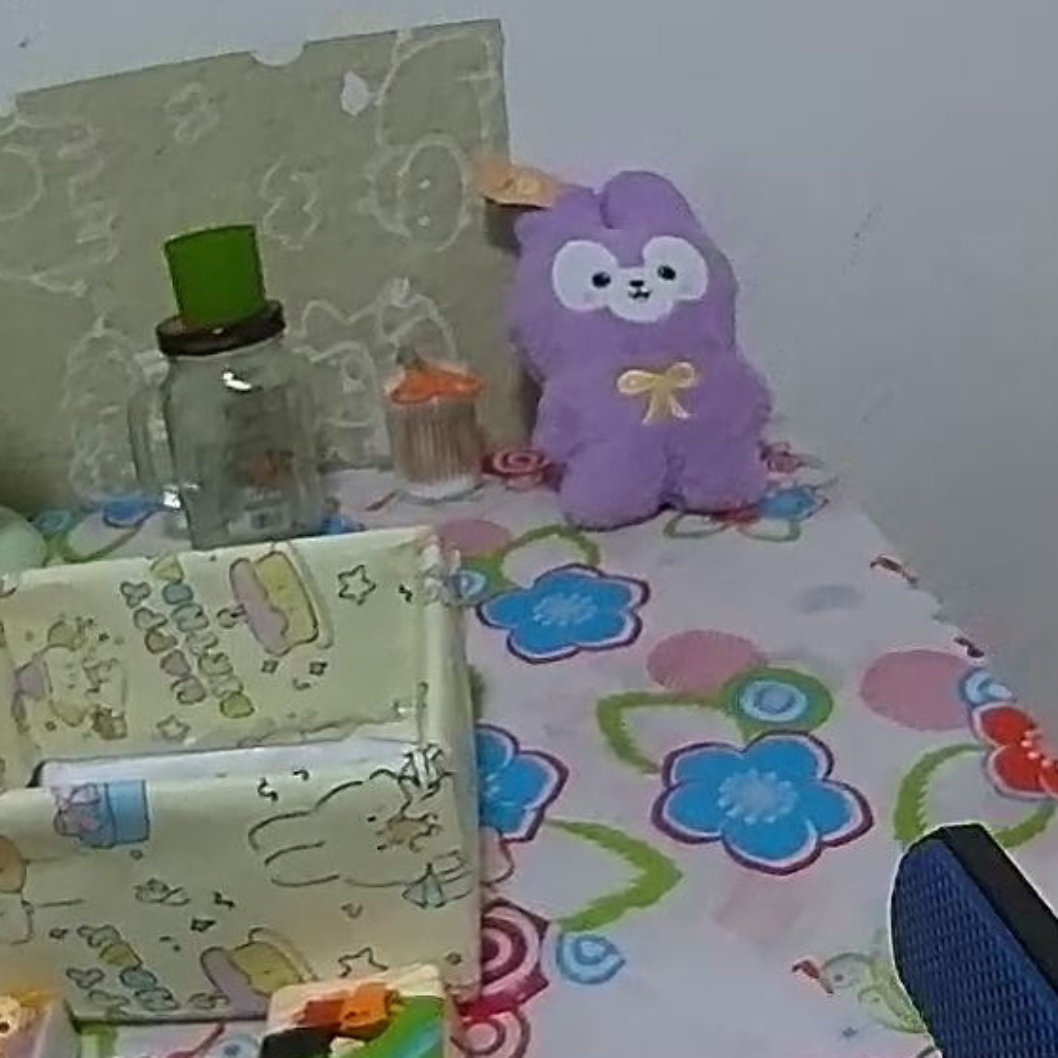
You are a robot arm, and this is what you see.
Would you be wrong to say the cartoon-printed fabric box at <188, 787> is in neither the centre nor the right of the picture?
A) yes B) no
B
If this photo were rotated 90 degrees clockwise, would the cartoon-printed fabric box at <188, 787> end up nearer the top or bottom?
A) bottom B) top
B
